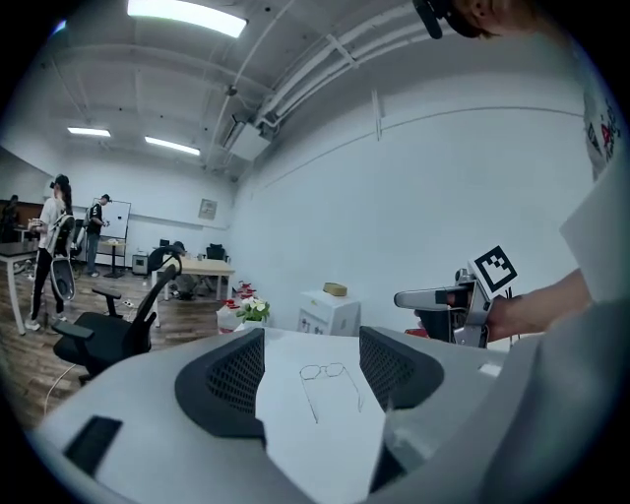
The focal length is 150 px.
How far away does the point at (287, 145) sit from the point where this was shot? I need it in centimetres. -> 199.7 centimetres.
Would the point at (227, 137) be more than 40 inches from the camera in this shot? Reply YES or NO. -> YES
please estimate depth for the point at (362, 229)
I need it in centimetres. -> I'd say 103.2 centimetres.
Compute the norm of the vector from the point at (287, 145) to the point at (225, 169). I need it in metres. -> Straight line: 2.663 metres.
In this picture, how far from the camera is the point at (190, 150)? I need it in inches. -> Roughly 87.3 inches.
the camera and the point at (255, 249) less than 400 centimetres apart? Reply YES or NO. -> YES
